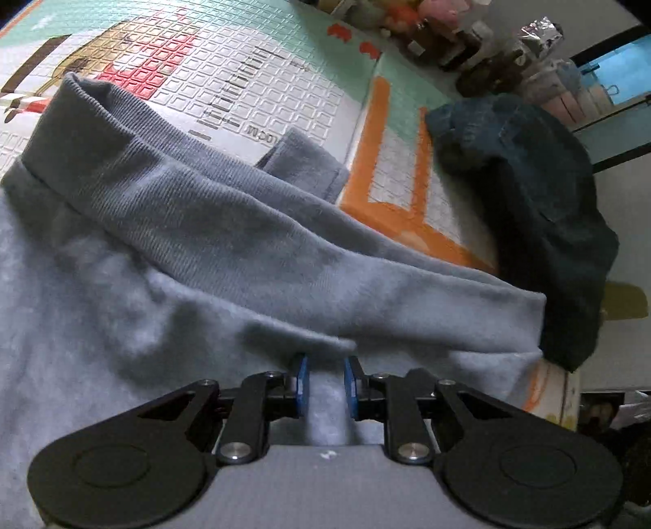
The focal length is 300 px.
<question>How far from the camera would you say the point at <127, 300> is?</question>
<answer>120 mm.</answer>
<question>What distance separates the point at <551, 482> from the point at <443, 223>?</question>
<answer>The distance is about 252 mm.</answer>
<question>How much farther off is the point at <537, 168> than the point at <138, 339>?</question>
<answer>Depth difference is 138 mm.</answer>
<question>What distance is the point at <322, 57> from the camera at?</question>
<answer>244 mm.</answer>
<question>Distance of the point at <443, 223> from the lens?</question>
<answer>It's roughly 263 mm from the lens.</answer>
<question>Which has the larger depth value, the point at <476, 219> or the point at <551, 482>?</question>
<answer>The point at <476, 219> lies farther out.</answer>
